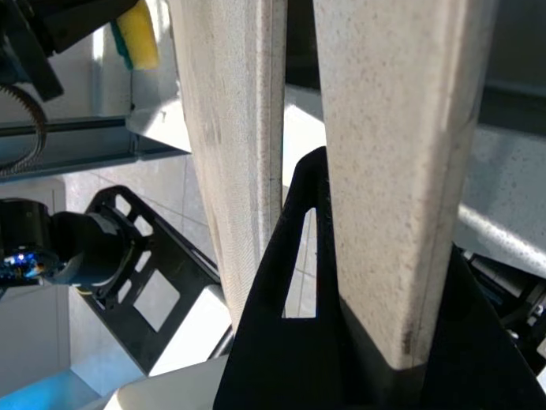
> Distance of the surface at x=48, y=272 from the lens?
roughly 58.0 cm
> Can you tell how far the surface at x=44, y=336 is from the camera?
roughly 281.0 cm
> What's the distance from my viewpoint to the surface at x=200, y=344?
roughly 58.4 cm
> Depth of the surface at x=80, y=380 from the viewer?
roughly 290.6 cm
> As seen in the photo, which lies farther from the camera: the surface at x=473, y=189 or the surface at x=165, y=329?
the surface at x=165, y=329
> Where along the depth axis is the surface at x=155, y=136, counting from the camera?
roughly 64.9 cm
